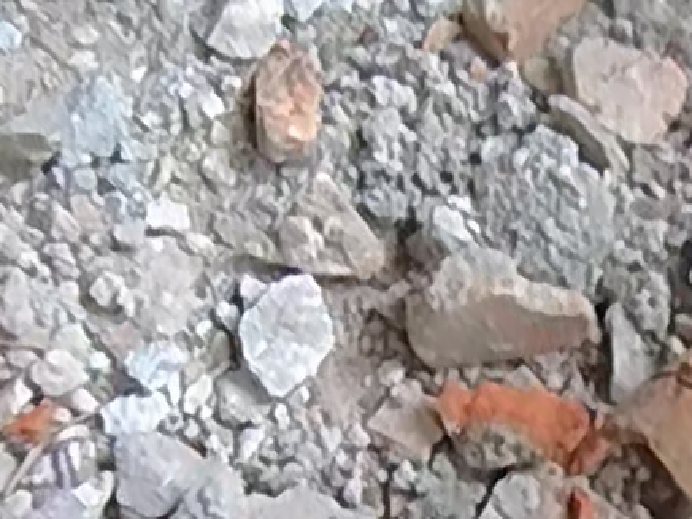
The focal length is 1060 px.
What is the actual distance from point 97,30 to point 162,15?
55mm

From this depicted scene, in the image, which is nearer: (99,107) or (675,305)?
(675,305)

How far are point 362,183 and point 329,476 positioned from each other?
0.22m

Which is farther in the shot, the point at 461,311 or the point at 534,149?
the point at 534,149

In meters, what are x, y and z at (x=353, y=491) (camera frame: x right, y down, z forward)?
(0.005, 0.157, 0.732)

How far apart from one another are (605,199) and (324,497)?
28.6 centimetres

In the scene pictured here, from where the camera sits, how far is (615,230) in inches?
29.45

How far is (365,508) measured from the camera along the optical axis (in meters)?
0.72

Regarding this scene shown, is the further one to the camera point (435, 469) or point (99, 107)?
point (99, 107)

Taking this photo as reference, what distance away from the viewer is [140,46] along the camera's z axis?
852mm

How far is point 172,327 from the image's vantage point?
76.8cm

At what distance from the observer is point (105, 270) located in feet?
2.55

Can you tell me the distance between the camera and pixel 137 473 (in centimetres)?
71.2

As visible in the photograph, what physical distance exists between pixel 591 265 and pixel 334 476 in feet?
0.75

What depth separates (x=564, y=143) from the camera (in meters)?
0.78

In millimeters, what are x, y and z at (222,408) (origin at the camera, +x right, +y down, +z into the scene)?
(-86, 104, 746)

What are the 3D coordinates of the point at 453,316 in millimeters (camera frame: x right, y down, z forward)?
(70, 37, 701)

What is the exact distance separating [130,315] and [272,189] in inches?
5.66

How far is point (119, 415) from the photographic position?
74.2 cm

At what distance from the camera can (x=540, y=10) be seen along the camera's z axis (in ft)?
2.71

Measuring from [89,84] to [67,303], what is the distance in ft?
0.59
